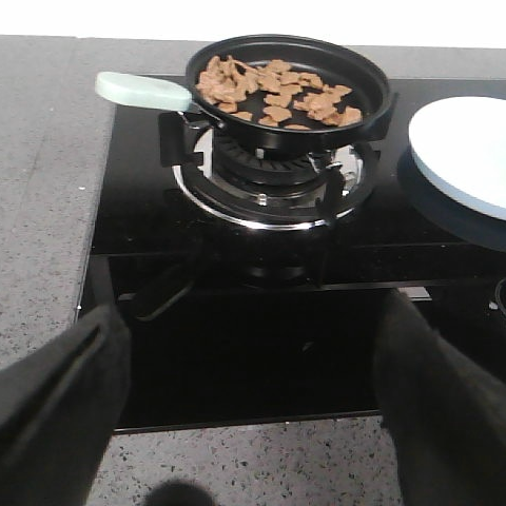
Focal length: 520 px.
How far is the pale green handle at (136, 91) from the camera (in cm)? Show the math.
Actual size ≈ 6.2 cm
Edge pixels: (96, 85), (191, 100)
Apparent size = √((191 - 96)² + (100 - 85)²) = 96 px
Depth = focal length · actual size / apparent size = 520 · 6.2 / 96 = 33.6 cm
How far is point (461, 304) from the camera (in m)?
0.369
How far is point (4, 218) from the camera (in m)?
0.407
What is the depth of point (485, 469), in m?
0.076
